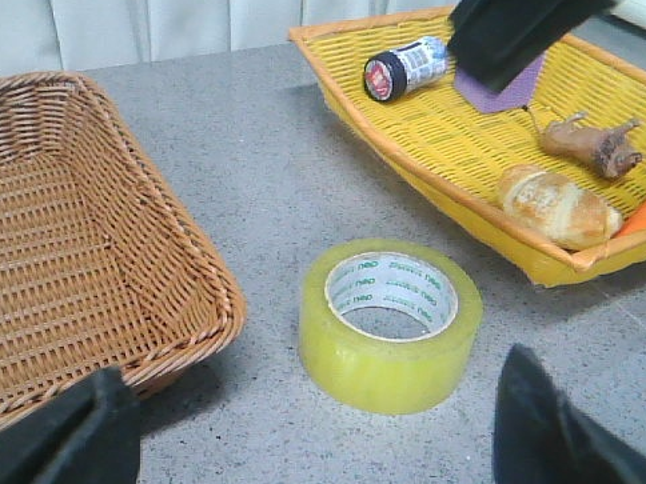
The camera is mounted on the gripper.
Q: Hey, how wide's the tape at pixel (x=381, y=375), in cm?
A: 10.2 cm.
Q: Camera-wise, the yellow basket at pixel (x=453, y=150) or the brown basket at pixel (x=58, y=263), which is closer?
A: The brown basket.
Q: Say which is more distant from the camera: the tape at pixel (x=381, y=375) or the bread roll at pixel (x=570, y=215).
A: The bread roll.
